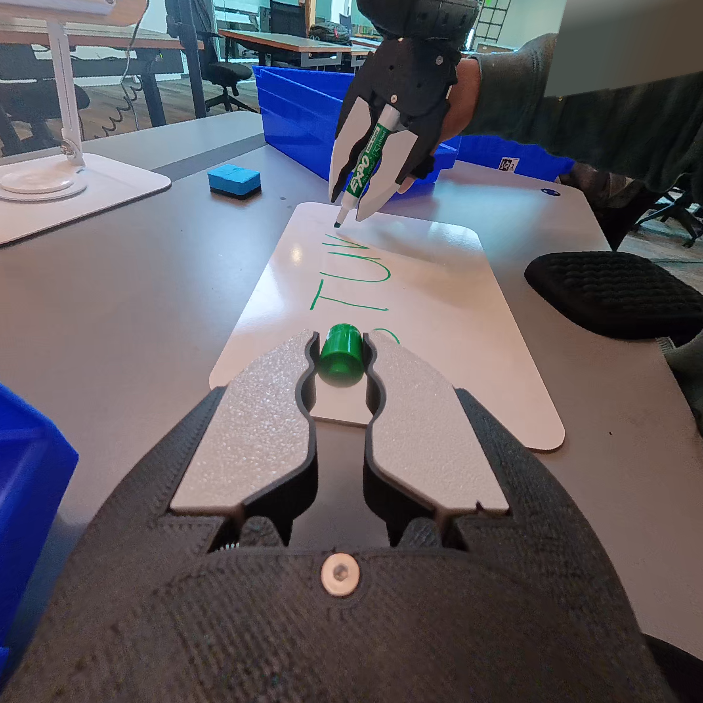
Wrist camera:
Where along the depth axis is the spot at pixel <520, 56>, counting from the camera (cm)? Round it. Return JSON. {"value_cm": 30}
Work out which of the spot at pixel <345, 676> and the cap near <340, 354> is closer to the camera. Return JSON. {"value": "spot at pixel <345, 676>"}
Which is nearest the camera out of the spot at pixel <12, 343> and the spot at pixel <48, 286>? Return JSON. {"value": "spot at pixel <12, 343>"}
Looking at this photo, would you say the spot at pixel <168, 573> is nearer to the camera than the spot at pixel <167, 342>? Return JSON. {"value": true}
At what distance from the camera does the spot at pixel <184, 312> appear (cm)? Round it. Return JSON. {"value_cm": 24}
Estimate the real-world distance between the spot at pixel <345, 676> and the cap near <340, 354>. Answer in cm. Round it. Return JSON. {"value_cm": 9}
